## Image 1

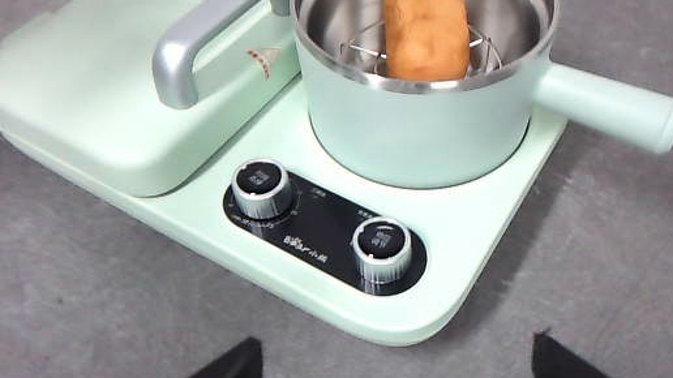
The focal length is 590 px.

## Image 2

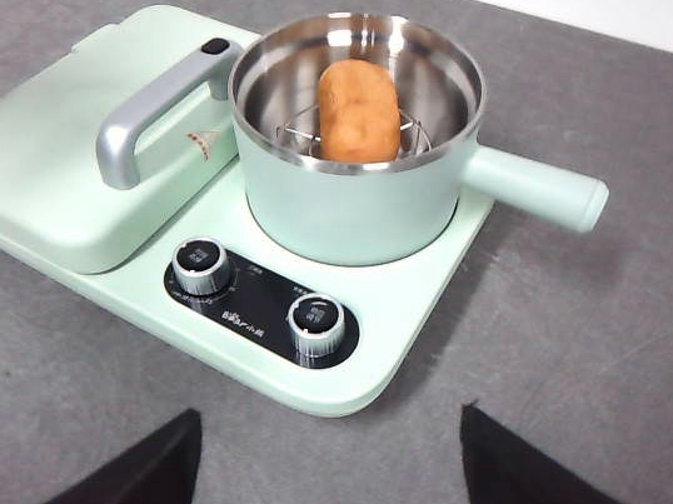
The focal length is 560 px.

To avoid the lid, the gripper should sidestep right.
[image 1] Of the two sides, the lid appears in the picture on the left.
